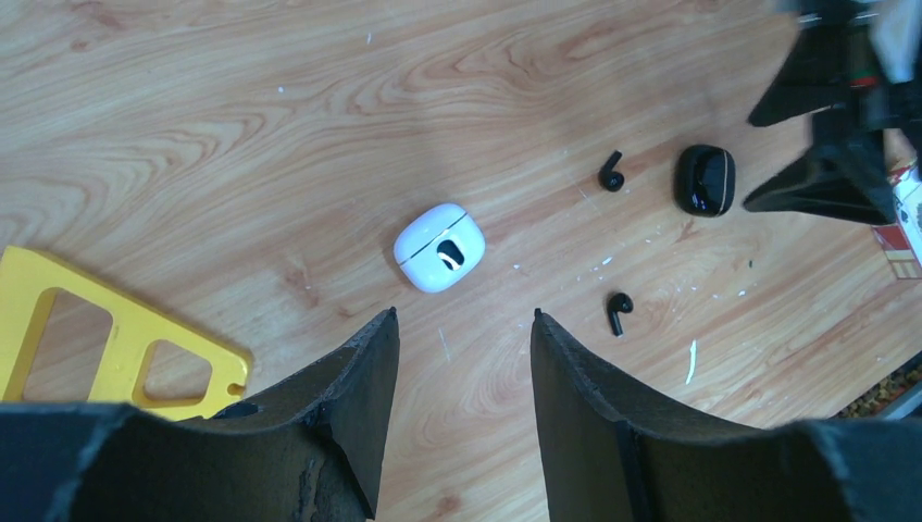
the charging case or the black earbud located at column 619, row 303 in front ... The charging case
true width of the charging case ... 0.05 metres
